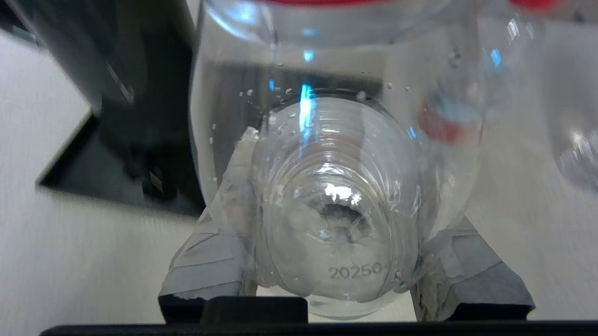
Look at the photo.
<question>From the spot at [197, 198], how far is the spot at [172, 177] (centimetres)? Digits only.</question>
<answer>4.2</answer>
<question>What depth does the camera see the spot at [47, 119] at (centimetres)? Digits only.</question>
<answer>39.7</answer>
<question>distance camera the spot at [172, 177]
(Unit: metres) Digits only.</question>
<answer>0.340</answer>
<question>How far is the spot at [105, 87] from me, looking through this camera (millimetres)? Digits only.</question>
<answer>270</answer>
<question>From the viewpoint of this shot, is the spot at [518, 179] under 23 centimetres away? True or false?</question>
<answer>False.</answer>
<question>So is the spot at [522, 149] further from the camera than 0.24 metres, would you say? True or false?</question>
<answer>True.</answer>
